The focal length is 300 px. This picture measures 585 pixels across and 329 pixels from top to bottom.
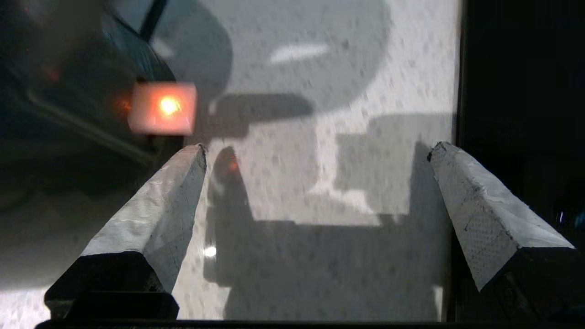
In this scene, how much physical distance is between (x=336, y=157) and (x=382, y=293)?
62 mm

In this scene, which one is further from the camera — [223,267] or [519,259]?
[223,267]

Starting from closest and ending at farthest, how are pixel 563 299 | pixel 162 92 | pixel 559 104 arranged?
1. pixel 563 299
2. pixel 162 92
3. pixel 559 104

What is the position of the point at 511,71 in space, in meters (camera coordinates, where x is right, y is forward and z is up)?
(0.102, 0.137, 0.045)

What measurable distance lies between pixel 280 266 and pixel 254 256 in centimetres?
1.3

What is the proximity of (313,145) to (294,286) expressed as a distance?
0.212ft

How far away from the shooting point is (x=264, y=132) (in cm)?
14.7

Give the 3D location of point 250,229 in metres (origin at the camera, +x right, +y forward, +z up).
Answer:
(-0.020, 0.137, -0.028)

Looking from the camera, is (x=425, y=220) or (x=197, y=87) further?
(x=197, y=87)

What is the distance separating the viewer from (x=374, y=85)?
0.146m

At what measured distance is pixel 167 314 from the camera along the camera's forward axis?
6.9 cm

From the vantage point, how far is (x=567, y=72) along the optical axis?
135mm

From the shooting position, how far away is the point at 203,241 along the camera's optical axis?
13.7 cm

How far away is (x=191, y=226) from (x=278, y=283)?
48 mm

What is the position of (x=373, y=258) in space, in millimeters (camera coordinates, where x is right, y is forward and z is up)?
(34, 128, -39)

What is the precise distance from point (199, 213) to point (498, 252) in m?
0.117

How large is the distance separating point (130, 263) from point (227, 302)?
0.230 ft

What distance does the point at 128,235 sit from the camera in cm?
7.7

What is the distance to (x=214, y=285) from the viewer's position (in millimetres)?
132

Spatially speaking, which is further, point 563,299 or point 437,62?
point 437,62

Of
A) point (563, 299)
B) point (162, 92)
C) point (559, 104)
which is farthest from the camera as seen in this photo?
point (559, 104)

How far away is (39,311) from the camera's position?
0.450 ft

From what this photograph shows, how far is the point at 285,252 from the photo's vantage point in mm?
132
